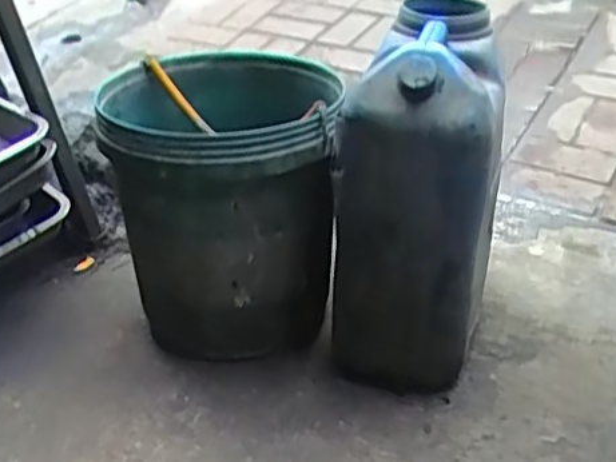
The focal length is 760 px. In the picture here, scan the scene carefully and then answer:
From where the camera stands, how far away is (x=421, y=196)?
826 mm

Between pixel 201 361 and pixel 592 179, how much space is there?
91.0 centimetres

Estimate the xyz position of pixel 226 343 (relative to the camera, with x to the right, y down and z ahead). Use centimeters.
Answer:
(-10.7, 14.8, 99.9)

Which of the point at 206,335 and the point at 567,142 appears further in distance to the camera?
the point at 567,142

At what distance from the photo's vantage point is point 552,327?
107.7cm

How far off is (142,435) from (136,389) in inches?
4.00

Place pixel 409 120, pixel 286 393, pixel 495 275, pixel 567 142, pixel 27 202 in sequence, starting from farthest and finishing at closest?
pixel 567 142, pixel 495 275, pixel 27 202, pixel 286 393, pixel 409 120

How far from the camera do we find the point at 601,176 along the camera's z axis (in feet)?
4.833

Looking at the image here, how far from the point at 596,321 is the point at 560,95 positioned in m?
1.095

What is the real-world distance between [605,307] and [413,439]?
1.417 ft

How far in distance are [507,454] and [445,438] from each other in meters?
0.073

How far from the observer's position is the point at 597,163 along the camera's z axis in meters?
1.495

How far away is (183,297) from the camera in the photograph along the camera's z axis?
3.161ft

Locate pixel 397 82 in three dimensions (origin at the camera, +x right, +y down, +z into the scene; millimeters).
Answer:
(91, -152, 771)

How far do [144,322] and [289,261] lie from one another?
0.882 ft

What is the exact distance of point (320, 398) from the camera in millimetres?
969

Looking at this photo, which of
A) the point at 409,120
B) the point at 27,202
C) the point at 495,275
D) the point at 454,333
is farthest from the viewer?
the point at 495,275

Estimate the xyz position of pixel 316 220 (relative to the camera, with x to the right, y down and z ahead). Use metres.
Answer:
(0.010, -0.012, 0.945)

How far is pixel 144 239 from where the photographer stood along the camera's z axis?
0.953 meters

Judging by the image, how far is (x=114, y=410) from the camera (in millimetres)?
952

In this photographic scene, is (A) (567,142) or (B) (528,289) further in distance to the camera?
(A) (567,142)

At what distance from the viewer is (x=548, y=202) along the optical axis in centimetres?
142.5

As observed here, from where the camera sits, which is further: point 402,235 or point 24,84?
point 24,84
